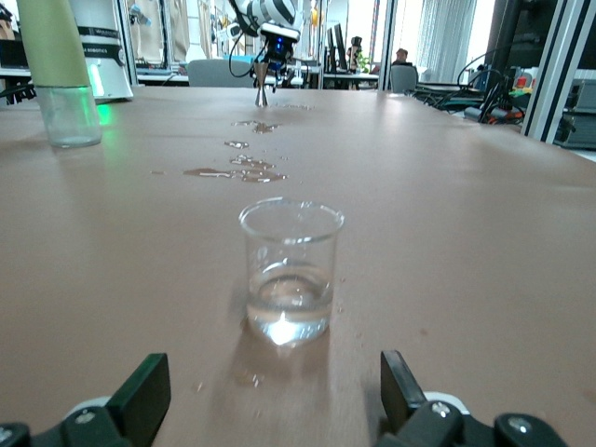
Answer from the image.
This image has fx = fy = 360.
How much greater is the camera distance to point [480, 360] than to point [346, 402]? Reply in plain English.
Point [480, 360] is farther from the camera than point [346, 402] by 2.4 centimetres.
How far is point [151, 418] to point [346, 402]? Reply in plain English.
The distance separating point [151, 418] and point [346, 402] is roughly 7.7 centimetres.
How far are point [444, 218] and point [251, 318] from each other? Reply in plain English.
Measured point to point, point [444, 218] and point [251, 318] are 22.0 centimetres apart.
Which of point [444, 218] and point [251, 318] is at the front, depth-wise? Reply in plain English.
Depth-wise, of point [444, 218] and point [251, 318], the nearer is point [251, 318].
Please tell me the depth of point [151, 418] as seen from the camera. Reply in plain English.
The range from the camera to point [151, 418] is 13.1 centimetres.
what is distance of point [296, 277] to the camera
Reply in plain English.
In camera coordinates, point [296, 277] has a depth of 23.7 centimetres.
